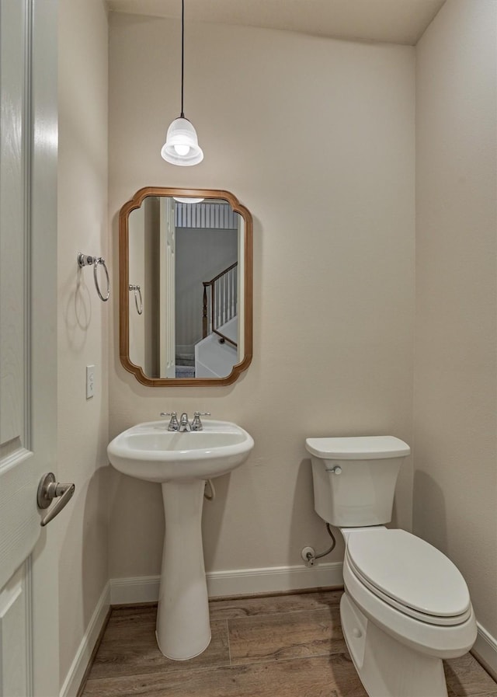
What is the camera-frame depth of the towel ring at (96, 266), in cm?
135.7
